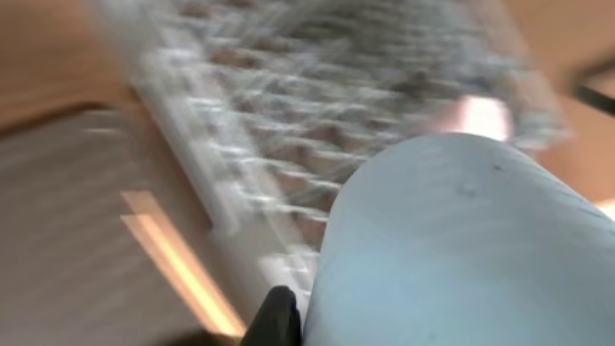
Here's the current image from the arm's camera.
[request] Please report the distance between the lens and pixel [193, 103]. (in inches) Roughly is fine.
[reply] 14
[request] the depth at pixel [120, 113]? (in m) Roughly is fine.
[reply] 0.39
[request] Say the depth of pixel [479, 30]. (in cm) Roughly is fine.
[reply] 67
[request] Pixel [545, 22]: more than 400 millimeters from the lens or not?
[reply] Yes
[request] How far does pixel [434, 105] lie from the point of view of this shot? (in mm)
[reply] 634
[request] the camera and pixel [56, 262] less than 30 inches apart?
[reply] Yes
